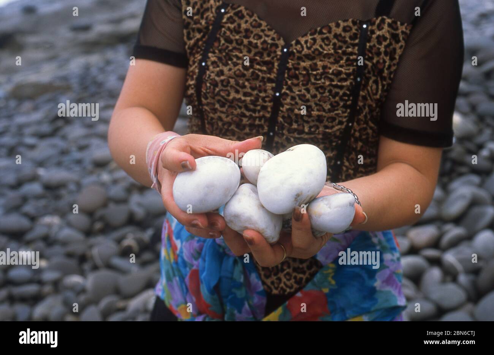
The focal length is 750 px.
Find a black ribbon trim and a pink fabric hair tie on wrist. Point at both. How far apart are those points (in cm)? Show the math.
Black ribbon trim: at (353, 104), depth ≈ 89.7 cm
Pink fabric hair tie on wrist: at (156, 154), depth ≈ 81.8 cm
Offset across the image ≈ 23.5 cm
Depth offset = 89.7 - 81.8 = 7.9 cm
Total distance = sqrt(offset across the image^2 + depth offset^2) = sqrt(23.5^2 + 7.9^2) = 24.8 cm
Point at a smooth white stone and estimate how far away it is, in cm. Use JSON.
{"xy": [292, 178], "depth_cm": 79.5}
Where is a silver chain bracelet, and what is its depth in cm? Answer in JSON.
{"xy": [344, 190], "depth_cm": 82.6}
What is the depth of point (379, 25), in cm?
87.3
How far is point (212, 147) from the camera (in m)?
0.83
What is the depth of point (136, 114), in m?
0.93
